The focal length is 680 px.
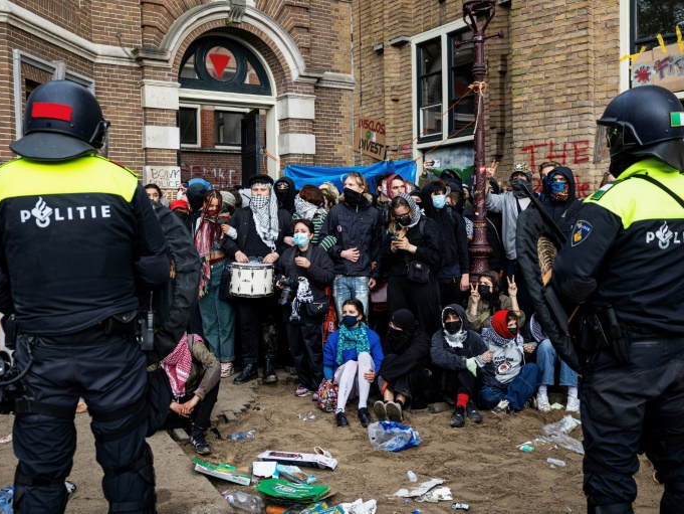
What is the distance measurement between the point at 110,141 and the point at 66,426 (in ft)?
31.0

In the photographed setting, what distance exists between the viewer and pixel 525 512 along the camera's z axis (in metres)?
4.41

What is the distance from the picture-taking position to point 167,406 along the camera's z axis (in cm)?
354

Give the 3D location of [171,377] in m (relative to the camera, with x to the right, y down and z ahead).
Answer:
(-1.41, 1.00, 5.65)

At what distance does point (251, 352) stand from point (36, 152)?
5030 mm

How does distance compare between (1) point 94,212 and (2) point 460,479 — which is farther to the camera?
(2) point 460,479

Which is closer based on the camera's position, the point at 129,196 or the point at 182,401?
the point at 129,196

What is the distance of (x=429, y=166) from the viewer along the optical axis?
12716 mm

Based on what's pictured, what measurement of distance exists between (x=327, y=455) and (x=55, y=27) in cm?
804

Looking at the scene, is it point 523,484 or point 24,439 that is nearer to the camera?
point 24,439

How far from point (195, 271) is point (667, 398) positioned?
7.98ft

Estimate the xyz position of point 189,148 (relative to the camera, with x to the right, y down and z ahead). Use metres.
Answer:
(-5.40, -3.84, 24.15)

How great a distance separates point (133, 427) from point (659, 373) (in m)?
2.49

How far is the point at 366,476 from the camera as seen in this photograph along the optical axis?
5069 mm

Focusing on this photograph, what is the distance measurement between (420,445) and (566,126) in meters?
6.45

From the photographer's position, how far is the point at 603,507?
123 inches

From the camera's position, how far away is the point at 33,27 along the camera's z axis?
9623mm

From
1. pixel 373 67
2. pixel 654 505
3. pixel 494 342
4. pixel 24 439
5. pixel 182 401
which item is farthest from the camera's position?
pixel 373 67

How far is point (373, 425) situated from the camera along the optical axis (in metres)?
5.98

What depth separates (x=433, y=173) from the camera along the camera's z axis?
40.0 feet

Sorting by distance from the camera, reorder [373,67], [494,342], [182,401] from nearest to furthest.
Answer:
[182,401] → [494,342] → [373,67]

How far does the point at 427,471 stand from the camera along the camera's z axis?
5168mm

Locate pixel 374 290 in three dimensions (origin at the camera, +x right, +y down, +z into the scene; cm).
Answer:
(36, 37, 753)
